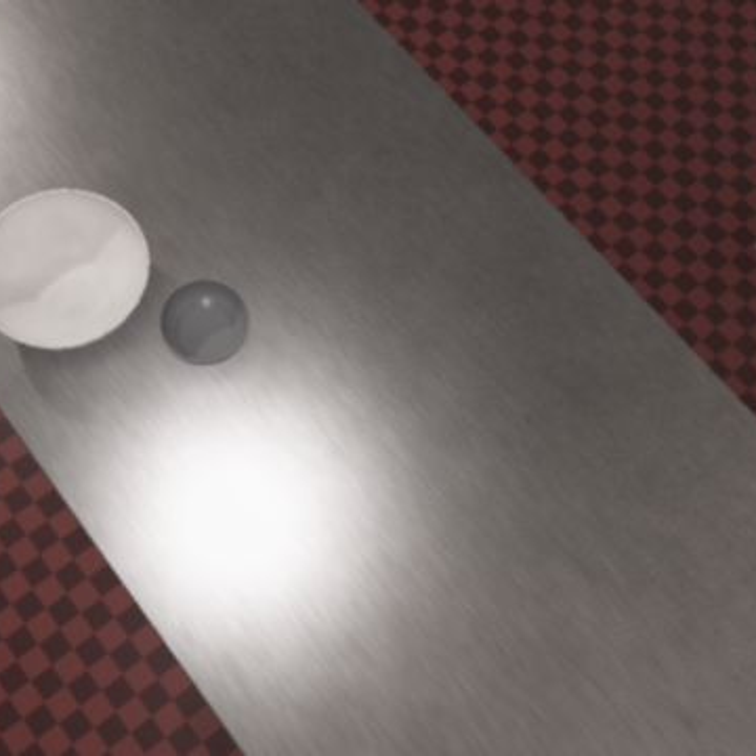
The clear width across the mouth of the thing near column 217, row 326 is 84 millimetres.
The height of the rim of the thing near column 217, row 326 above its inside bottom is 29 millimetres.
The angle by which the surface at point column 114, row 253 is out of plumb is 59°.
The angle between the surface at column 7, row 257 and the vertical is 52°.
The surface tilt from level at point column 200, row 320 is 1°.
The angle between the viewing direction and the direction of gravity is 21°.
